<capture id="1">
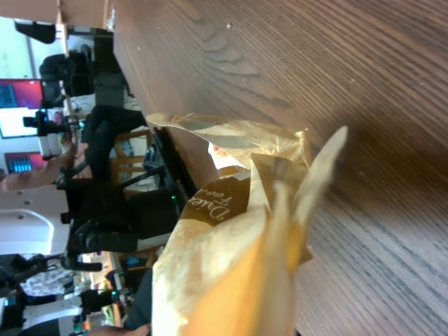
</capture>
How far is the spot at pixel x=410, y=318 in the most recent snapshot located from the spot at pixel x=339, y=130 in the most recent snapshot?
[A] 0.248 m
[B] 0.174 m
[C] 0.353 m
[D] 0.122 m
[D]

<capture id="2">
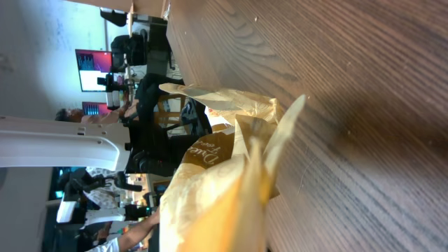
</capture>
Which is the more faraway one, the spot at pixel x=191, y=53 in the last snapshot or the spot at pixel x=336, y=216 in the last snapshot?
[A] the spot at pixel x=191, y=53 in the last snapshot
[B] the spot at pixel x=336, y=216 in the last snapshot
[A]

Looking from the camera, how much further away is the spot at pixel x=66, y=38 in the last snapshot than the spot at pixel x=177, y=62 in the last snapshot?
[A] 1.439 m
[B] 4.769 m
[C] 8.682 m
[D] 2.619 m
[D]

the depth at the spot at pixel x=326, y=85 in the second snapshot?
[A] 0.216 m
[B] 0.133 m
[A]

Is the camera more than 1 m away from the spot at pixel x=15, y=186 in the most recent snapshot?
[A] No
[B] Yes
[B]

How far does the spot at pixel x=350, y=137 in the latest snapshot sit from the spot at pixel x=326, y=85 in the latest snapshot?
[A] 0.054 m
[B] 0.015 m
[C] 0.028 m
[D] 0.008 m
[A]

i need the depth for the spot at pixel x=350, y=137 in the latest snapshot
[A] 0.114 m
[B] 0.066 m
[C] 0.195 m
[C]

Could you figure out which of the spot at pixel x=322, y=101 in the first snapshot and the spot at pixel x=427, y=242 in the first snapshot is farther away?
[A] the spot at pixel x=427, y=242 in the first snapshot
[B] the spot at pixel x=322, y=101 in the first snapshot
[B]

